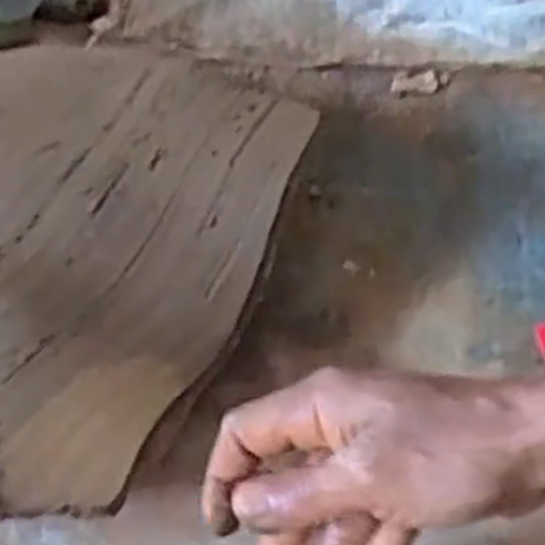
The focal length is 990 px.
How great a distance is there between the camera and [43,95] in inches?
25.67

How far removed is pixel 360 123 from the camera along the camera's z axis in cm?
74.4

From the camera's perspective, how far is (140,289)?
545 millimetres

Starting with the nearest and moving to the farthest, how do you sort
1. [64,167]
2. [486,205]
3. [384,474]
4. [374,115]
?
[384,474] → [64,167] → [486,205] → [374,115]

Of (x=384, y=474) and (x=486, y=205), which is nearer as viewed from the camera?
(x=384, y=474)

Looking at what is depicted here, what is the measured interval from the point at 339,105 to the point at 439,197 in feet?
0.404

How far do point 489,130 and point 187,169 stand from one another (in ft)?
0.848

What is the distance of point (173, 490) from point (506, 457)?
0.225 metres

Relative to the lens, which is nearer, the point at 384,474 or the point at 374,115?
the point at 384,474

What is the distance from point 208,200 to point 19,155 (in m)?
0.122

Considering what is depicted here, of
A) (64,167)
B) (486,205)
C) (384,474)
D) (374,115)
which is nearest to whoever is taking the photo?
(384,474)

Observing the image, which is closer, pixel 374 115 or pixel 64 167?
pixel 64 167

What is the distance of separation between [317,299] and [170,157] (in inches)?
4.96

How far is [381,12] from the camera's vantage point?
2.744 feet

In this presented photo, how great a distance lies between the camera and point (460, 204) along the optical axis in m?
0.684

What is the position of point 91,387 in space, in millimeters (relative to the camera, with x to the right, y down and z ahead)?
(-88, 57, 492)

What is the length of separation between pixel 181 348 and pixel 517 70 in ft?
1.326

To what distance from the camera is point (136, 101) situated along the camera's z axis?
2.087ft

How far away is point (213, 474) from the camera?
0.409 m

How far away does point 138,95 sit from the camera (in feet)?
2.092

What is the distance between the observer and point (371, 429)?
0.363 m

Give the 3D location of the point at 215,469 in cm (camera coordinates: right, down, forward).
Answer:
(-2.3, 8.2, 40.9)

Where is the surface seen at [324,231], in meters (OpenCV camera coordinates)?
(0.035, -0.026, 0.658)
